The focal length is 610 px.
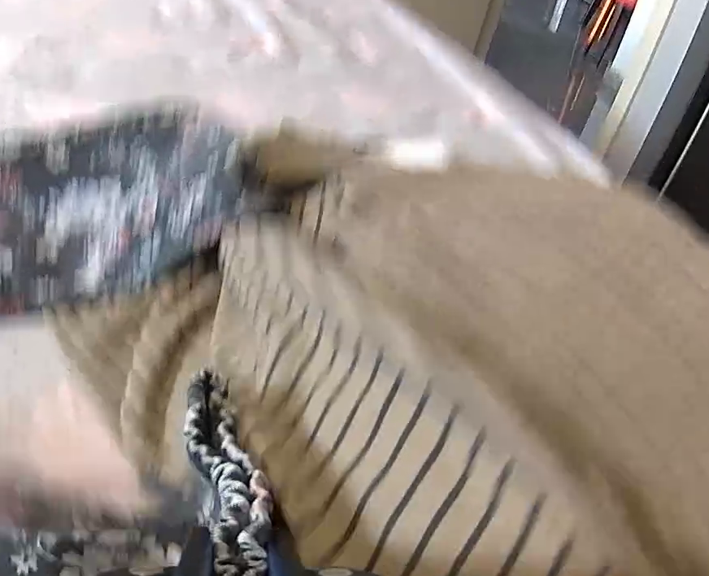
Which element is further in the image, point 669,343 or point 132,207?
point 132,207

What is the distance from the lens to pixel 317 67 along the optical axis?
656 mm

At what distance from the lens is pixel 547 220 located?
24.4 cm

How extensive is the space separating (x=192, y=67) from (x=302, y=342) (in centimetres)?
47.2

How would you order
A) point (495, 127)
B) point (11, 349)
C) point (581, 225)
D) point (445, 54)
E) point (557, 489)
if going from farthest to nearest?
point (445, 54)
point (495, 127)
point (11, 349)
point (581, 225)
point (557, 489)

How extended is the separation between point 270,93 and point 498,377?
0.47 meters

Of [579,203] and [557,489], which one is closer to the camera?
[557,489]

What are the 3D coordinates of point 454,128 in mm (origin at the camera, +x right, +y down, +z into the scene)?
(108, -167, 621)

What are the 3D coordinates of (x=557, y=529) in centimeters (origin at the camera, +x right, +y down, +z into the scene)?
(5.3, 5.7, 13.8)

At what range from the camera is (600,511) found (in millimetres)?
141

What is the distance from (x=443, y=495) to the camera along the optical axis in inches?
6.02

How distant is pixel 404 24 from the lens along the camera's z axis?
878 mm

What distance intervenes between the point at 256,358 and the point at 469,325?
0.279 ft

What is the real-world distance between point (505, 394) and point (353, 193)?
0.17 metres

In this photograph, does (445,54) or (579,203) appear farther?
(445,54)

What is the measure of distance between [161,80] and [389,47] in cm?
33.5

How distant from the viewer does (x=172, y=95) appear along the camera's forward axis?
539 mm

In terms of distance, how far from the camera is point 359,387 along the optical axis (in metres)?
0.19

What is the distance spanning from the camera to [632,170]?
1.58 m

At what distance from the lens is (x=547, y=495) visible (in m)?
0.14

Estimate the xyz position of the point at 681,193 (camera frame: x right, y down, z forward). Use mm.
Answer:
(892, -288, 1478)

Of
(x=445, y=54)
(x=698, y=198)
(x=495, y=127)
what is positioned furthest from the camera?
(x=698, y=198)

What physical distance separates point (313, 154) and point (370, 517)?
308 mm
